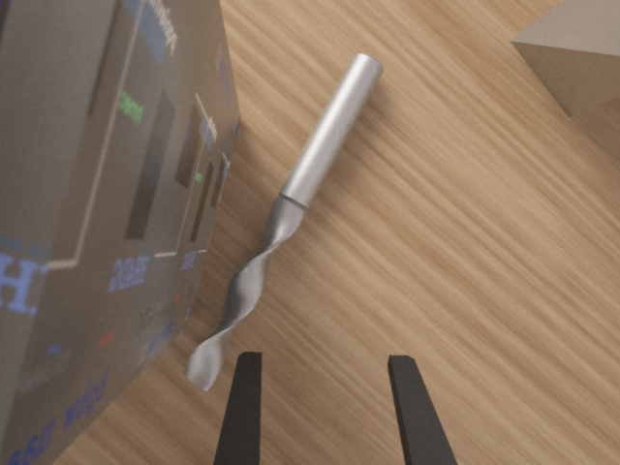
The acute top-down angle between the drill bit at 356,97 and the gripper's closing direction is 63°.
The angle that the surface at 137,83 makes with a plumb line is 0°.
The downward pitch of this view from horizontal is 85°.
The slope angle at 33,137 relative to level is 0°.
